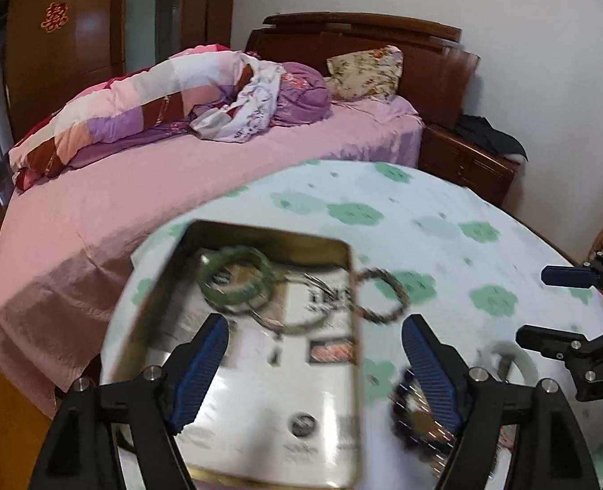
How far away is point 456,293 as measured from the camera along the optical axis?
0.806ft

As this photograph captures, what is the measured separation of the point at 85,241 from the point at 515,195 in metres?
1.940

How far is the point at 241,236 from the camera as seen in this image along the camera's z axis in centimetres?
23.8

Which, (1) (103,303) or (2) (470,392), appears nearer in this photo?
(2) (470,392)

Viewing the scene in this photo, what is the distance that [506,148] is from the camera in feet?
3.335

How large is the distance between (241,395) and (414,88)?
157.3 cm

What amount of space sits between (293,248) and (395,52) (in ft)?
4.909

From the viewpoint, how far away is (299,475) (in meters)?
0.125

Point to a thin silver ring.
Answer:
(299, 328)

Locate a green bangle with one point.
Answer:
(234, 278)

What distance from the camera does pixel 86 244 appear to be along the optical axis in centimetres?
46.2

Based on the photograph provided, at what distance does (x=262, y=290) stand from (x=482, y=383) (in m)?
0.177

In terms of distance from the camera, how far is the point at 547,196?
108.4 cm

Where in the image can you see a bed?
(132, 186)

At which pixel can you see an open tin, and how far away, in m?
[195,249], 0.246 m

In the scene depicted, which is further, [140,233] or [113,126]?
[113,126]

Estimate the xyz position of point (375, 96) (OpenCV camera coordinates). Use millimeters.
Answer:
(369, -759, 1214)

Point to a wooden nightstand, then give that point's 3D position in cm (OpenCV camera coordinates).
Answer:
(466, 160), at (79.4, -41.2, 110.2)

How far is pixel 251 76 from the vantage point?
36.14 inches

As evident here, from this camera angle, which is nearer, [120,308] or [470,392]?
[470,392]

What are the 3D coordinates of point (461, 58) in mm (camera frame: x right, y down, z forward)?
(824, -982, 1000)

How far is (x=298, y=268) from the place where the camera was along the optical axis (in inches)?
10.11
